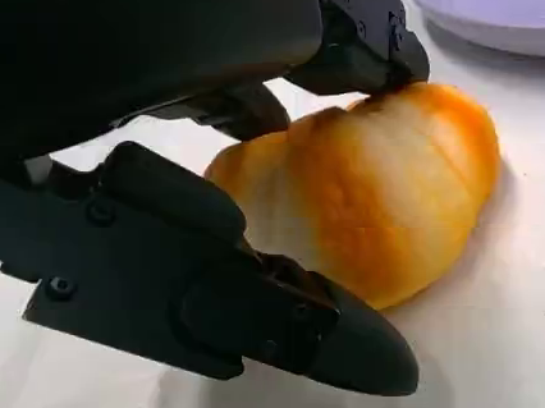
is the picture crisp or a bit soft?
a bit soft and blurry
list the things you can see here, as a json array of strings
["black robotic gripper", "bread roll", "white surface", "rim of a pale dish"]
I'm trying to tell which is farther from the camera, point (151,376) or the roll at (381,180).
Point (151,376)
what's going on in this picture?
a black gripper has its fingers around a golden-brown bread roll on a white surface, with the edge of a pale dish in the top right corner.
